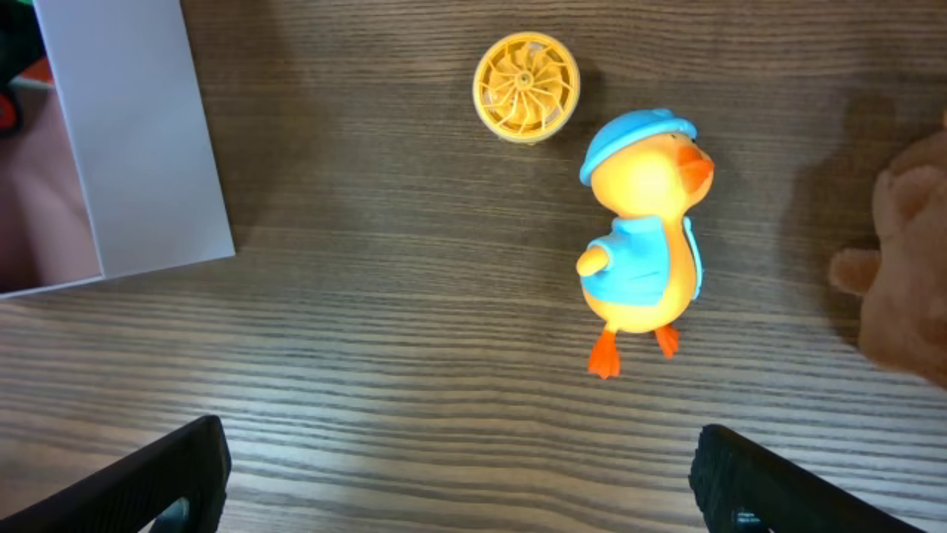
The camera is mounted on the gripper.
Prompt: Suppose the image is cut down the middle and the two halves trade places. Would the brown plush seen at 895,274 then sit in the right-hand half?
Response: no

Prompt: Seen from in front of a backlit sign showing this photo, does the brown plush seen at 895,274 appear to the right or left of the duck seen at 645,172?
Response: right

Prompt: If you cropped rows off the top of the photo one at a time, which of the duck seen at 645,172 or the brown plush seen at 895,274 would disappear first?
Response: the duck

